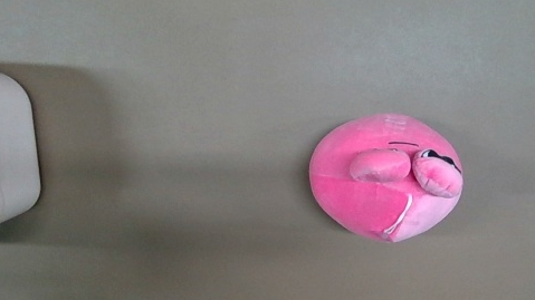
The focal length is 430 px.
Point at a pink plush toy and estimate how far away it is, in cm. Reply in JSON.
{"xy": [385, 173], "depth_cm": 41.8}
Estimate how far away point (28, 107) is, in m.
0.56
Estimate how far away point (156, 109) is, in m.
0.59
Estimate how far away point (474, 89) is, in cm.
57.3
